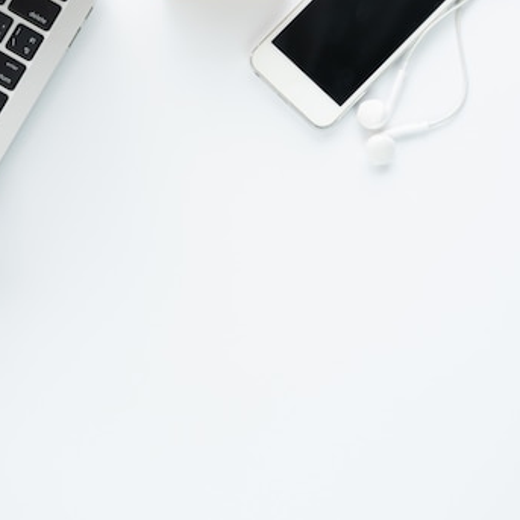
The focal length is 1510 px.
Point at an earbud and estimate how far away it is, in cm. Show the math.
Location: (381, 108)
Edge pixels: (364, 126), (407, 59)
Span in the image = √((407 - 364)² + (126 - 59)²) = 80 px
Physical span ≈ 4.3 cm
Distance from the camera = focal length · physical span / span in the image = 1510 · 4.3 / 80 = 81.2 cm
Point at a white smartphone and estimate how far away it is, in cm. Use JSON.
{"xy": [363, 17], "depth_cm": 82.7}
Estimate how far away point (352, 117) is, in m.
0.829
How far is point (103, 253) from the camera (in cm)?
82.3
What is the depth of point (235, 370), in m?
0.819
